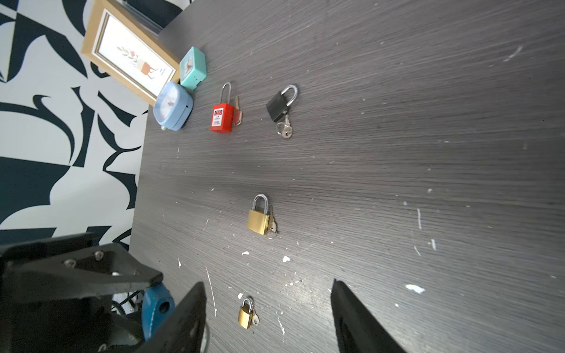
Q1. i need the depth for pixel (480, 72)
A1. 16.3 cm

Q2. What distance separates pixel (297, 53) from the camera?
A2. 28.5 cm

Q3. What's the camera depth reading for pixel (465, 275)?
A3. 15.5 cm

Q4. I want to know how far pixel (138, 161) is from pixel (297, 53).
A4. 66.0 cm

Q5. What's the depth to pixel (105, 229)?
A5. 63.6 cm

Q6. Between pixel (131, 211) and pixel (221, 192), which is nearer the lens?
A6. pixel (221, 192)

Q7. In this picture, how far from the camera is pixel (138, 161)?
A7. 69.8 cm

